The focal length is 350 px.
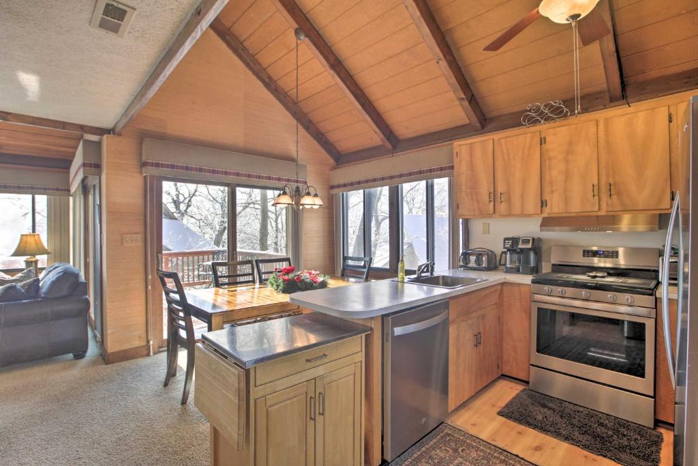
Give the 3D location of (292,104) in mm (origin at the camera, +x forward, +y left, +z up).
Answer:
(4758, 766, 1744)

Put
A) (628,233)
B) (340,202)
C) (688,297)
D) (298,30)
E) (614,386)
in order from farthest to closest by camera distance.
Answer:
1. (340,202)
2. (298,30)
3. (628,233)
4. (614,386)
5. (688,297)

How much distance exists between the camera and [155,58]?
2213 mm

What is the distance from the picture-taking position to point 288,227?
492cm

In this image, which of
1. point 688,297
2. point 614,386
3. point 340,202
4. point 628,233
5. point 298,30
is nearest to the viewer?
point 688,297

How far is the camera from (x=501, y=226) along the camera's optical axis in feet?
11.7

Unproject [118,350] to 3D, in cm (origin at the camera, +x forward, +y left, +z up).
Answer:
(352, 232, -118)

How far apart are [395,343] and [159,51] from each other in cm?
222

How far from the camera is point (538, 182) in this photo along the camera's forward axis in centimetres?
301

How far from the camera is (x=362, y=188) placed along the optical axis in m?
4.77

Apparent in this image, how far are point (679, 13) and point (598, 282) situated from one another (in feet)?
6.19

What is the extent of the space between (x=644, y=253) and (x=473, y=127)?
1.91 metres

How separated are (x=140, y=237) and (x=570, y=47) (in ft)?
14.2

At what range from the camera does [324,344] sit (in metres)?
1.61

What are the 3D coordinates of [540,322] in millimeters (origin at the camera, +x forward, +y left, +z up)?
(2742, -1505, -701)

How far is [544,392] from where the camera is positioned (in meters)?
2.72

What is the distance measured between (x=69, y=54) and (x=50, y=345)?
2858 mm

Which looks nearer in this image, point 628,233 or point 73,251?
point 628,233

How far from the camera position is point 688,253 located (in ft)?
3.78

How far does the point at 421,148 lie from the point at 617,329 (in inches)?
106

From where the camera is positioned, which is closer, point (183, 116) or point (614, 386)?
point (614, 386)

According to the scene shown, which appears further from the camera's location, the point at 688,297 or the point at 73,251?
the point at 73,251

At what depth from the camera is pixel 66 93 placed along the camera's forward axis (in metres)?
2.66
